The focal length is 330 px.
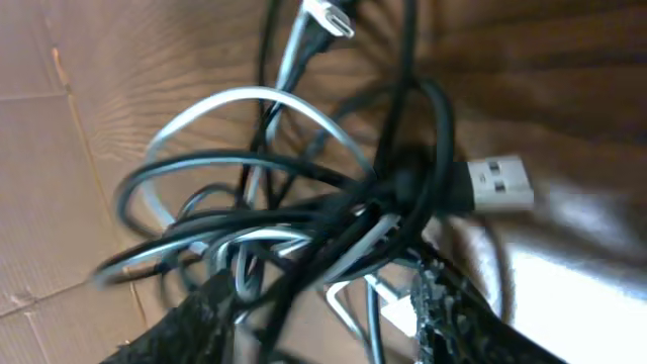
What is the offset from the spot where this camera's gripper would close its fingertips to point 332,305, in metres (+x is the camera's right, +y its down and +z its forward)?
(0.007, 0.034, 0.084)

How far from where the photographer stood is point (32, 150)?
615 mm

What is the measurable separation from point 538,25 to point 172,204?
34.1 cm

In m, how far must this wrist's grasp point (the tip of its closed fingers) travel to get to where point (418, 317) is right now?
0.029

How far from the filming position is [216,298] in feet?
0.258

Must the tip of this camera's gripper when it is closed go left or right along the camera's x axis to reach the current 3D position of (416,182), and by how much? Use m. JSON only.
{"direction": "right", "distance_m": 0.030}

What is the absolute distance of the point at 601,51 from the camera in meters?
0.074

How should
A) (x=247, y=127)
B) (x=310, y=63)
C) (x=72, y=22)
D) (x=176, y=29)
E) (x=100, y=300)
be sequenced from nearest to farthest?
1. (x=310, y=63)
2. (x=247, y=127)
3. (x=176, y=29)
4. (x=72, y=22)
5. (x=100, y=300)

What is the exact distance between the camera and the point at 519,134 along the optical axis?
0.297 ft

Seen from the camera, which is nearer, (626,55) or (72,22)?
(626,55)

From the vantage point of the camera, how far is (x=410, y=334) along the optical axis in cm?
14.1

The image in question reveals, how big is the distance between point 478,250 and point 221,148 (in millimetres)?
172

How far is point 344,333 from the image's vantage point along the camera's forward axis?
0.585ft

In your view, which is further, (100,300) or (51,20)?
(100,300)

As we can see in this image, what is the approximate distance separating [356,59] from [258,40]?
0.212 ft

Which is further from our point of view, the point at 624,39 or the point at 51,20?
the point at 51,20

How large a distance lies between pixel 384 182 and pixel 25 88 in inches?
30.40

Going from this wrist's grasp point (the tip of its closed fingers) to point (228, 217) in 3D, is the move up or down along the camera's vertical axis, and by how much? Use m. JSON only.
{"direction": "up", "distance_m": 0.022}

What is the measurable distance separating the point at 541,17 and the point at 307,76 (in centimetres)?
8.8

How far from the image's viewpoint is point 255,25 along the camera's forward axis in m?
0.162

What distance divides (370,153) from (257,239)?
55 mm

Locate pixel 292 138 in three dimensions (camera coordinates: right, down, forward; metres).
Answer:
(-0.014, -0.021, 0.164)

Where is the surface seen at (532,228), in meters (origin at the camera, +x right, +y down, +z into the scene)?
(0.061, 0.014, 0.094)

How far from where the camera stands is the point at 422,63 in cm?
10.5

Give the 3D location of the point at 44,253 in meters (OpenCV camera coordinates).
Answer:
(-0.542, 0.143, 0.639)

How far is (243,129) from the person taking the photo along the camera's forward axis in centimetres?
19.7

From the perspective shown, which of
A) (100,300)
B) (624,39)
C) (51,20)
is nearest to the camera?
(624,39)
